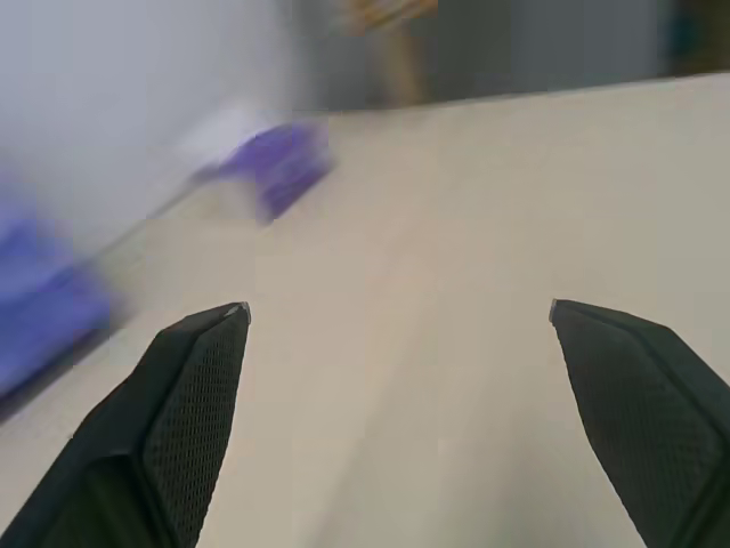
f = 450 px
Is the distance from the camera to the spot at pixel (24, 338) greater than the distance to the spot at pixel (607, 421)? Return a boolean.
True
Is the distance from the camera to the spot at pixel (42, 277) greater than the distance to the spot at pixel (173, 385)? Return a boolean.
True
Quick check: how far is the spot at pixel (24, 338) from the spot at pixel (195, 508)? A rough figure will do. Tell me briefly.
My estimate is 35 cm.
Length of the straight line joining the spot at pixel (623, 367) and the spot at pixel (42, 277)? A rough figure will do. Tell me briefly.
Roughly 40 cm.
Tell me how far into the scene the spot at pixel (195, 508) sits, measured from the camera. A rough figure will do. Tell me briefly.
Close to 7 cm.
